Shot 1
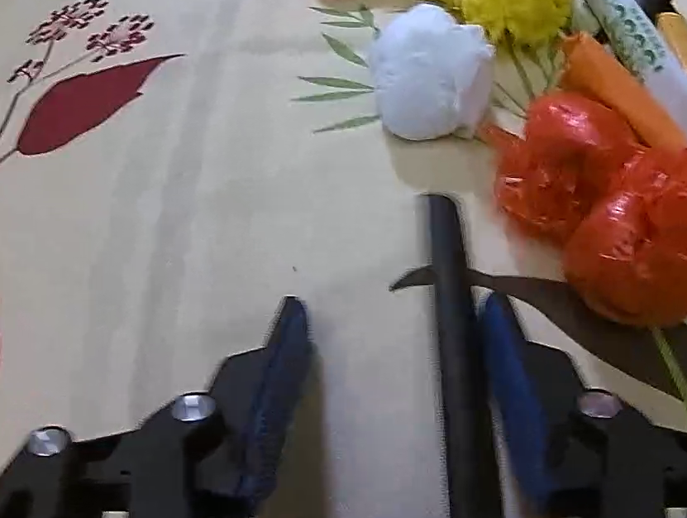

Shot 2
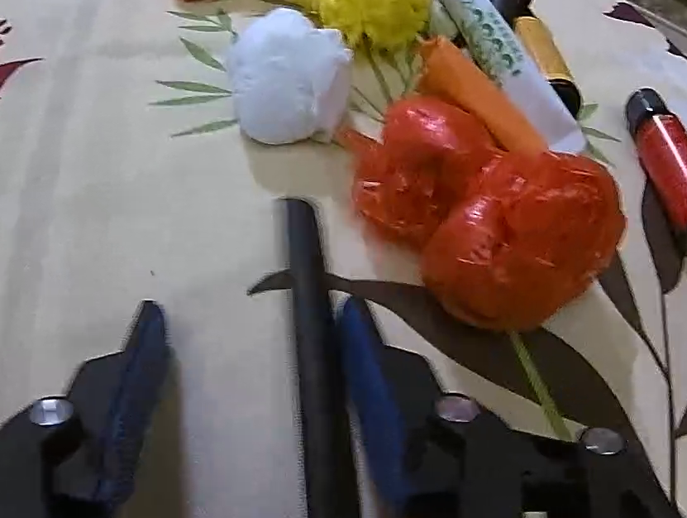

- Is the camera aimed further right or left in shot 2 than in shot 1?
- right
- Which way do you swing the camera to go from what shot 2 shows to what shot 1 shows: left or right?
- left
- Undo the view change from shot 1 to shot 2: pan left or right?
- left
